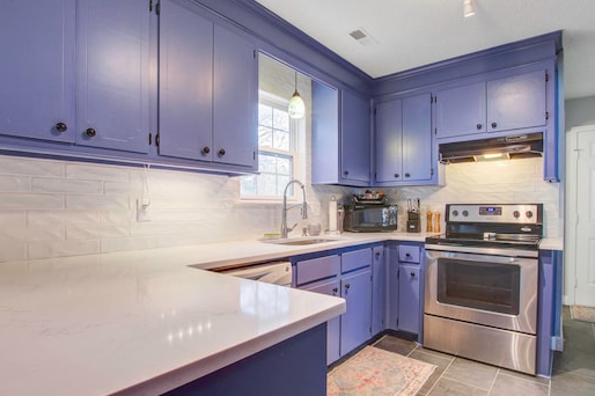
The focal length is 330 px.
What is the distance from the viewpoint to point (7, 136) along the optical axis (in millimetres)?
1279

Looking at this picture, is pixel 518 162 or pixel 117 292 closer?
pixel 117 292

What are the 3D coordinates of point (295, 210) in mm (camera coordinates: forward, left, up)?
(3016, 14, -117)

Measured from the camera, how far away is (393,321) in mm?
2948

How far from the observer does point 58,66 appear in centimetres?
141

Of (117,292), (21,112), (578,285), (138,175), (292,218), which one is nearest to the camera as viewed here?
(117,292)

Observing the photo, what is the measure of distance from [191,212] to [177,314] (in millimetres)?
1514

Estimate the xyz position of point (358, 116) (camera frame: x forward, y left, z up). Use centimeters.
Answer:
(341, -62, 82)

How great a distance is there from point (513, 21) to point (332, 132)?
61.3 inches

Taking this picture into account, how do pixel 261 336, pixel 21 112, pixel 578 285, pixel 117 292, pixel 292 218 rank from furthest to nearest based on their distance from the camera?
pixel 578 285 > pixel 292 218 > pixel 21 112 > pixel 117 292 > pixel 261 336

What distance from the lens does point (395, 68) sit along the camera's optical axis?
3302mm

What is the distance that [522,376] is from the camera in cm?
224

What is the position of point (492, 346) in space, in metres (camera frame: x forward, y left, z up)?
(2.40, -1.45, -1.11)

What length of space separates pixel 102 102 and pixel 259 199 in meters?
1.43

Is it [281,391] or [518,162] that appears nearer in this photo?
[281,391]

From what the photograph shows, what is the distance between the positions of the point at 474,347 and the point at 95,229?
2704mm

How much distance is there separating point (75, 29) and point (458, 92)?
2900 millimetres

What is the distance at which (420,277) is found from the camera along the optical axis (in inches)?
110

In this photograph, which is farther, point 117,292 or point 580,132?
point 580,132

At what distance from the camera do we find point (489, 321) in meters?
2.43

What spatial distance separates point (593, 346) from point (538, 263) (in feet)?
3.96

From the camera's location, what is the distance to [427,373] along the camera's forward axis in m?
2.29

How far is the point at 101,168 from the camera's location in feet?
5.87
